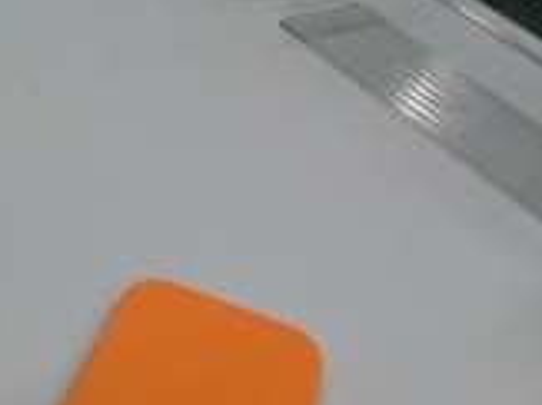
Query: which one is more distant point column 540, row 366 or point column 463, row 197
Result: Point column 463, row 197.
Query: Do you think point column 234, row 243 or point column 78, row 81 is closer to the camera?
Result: Point column 234, row 243.
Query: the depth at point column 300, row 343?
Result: Roughly 26.0 cm.
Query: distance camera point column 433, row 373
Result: Roughly 28.3 cm.
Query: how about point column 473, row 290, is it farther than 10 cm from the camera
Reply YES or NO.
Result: YES.
